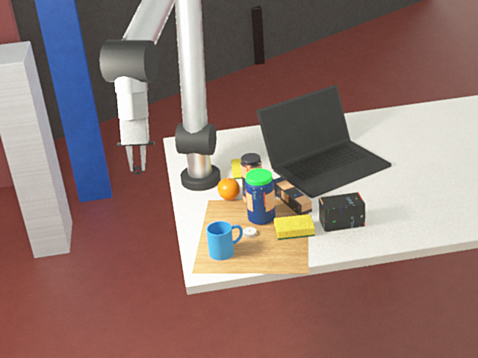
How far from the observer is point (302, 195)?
2.061 m

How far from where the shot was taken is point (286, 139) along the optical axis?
7.508 ft

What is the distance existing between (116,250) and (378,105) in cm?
209.1

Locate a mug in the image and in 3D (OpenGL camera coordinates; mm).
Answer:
(222, 239), at (-45, -162, -1843)

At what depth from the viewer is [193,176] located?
2205 mm

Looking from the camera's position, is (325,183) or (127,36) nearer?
(127,36)

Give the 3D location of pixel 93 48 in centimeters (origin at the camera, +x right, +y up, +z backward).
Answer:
(-92.0, 83.0, -437.7)

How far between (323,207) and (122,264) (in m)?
1.550

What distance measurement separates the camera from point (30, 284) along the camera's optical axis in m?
3.147

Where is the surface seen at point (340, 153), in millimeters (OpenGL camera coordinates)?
(343, 87, -2326)

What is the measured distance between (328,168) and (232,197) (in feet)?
1.131

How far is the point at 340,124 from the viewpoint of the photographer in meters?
2.383

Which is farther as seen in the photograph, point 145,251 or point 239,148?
point 145,251

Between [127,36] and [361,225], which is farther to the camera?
[361,225]

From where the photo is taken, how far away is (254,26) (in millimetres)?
5162

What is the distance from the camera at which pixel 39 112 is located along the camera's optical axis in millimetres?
3048

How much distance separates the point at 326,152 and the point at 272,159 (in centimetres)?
19.9

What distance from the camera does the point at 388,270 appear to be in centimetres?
305.0
